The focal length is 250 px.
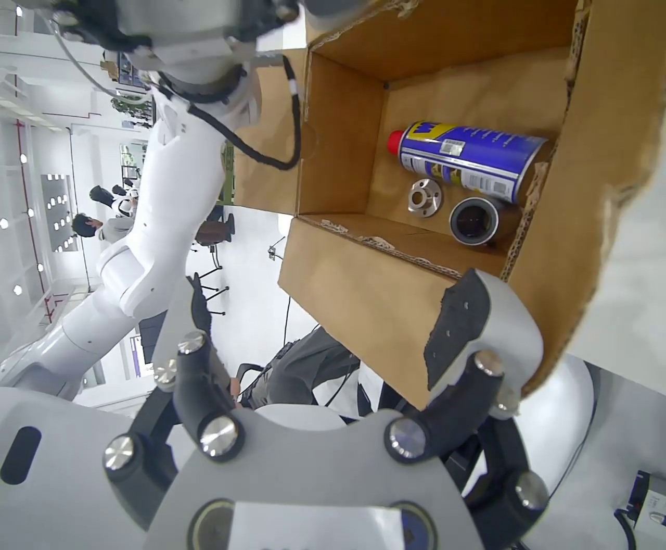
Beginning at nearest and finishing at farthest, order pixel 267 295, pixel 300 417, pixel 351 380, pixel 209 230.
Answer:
pixel 300 417 < pixel 351 380 < pixel 267 295 < pixel 209 230

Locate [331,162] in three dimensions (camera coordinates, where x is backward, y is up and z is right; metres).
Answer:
(-0.418, 0.179, 0.021)

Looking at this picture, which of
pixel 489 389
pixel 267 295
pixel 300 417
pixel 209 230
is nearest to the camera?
pixel 489 389

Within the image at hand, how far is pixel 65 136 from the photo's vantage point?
4674 mm

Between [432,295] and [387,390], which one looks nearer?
[432,295]

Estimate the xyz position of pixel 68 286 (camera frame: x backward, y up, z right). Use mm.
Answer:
(-5011, -356, -5151)

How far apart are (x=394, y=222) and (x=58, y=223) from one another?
23.049ft

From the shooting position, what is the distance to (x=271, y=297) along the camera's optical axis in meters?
2.34

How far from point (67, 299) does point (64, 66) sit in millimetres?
4683

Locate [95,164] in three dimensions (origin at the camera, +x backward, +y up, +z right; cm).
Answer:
(-487.9, 212.4, -448.6)

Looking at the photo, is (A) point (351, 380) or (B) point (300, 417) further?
(A) point (351, 380)

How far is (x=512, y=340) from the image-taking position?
7.0cm

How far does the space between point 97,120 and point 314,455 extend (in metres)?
7.21

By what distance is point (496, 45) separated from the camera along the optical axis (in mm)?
248

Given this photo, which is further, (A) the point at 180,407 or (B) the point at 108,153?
(B) the point at 108,153

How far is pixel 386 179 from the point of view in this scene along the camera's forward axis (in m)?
0.44

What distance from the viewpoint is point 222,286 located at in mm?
3716

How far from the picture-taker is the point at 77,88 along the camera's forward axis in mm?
4575

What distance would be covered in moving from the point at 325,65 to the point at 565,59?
11.60 inches

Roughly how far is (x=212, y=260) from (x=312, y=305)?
3.90 m

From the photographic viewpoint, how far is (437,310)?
208mm

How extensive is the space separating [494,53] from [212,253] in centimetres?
400.5

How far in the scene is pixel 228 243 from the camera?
3.40 meters
